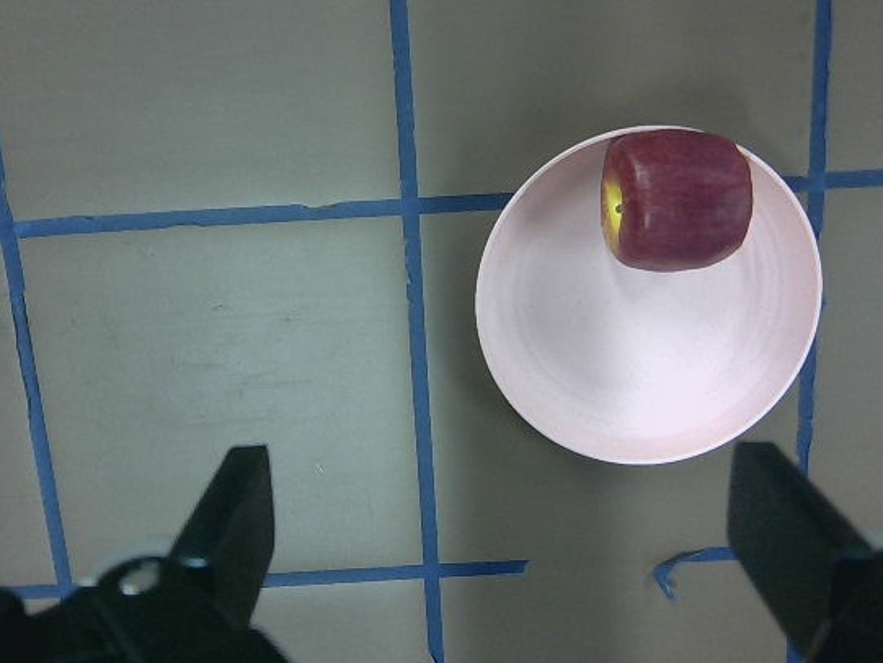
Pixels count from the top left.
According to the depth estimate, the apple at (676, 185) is 38 centimetres from the camera.
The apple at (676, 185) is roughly 8 centimetres across.
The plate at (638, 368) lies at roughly 47 centimetres from the camera.
